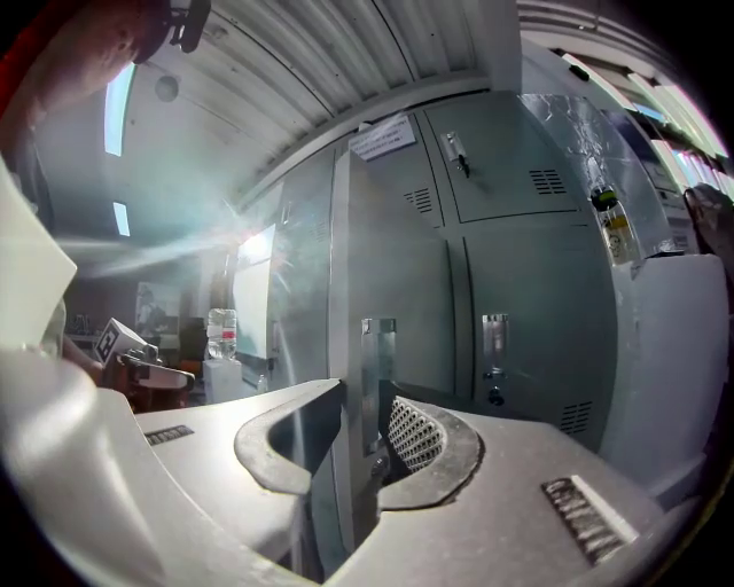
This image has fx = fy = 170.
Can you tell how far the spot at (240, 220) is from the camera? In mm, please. 1998 mm
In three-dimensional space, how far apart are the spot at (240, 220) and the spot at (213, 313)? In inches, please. 57 in
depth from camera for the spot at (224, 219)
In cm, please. 203 cm
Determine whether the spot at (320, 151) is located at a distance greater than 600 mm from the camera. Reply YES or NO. YES
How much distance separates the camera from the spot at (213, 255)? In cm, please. 282 cm
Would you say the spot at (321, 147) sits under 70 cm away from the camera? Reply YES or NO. NO
